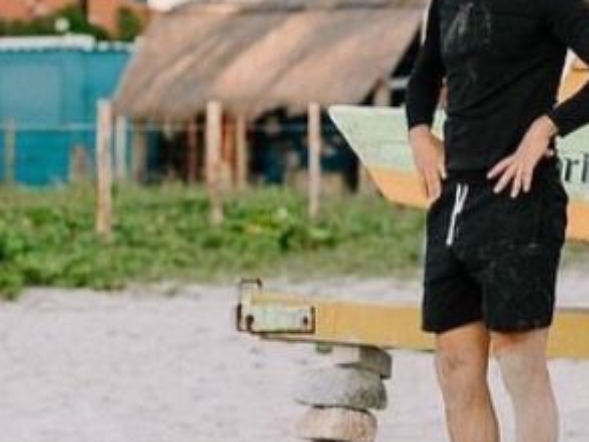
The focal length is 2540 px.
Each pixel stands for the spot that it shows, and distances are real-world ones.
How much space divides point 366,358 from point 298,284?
9.71m

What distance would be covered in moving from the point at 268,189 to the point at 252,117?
151 inches

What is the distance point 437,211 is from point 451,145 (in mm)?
184

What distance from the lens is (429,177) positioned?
6688 millimetres

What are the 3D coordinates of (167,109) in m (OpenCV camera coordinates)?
(-1.59, -1.40, 31.95)

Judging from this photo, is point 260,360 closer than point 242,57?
Yes

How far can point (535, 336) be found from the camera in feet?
21.5

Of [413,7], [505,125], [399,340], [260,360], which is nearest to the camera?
[505,125]

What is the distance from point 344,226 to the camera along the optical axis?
22.9 m

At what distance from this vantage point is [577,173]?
25.8ft

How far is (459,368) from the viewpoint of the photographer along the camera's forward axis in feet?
22.0

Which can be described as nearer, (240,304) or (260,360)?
(240,304)

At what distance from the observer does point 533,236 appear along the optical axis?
6479mm

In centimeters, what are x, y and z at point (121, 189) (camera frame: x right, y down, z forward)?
(-177, -32, 2613)

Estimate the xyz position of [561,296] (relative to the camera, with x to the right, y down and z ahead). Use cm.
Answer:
(193, 54, 1825)

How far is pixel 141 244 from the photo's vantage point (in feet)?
66.1

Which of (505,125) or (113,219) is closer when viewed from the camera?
(505,125)

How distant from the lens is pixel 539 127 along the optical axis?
6420 mm

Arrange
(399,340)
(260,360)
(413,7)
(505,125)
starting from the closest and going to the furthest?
1. (505,125)
2. (399,340)
3. (260,360)
4. (413,7)

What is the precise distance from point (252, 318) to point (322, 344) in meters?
0.28

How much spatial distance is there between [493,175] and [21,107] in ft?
87.0

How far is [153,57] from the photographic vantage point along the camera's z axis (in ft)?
108

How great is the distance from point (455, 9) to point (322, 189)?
2268 centimetres
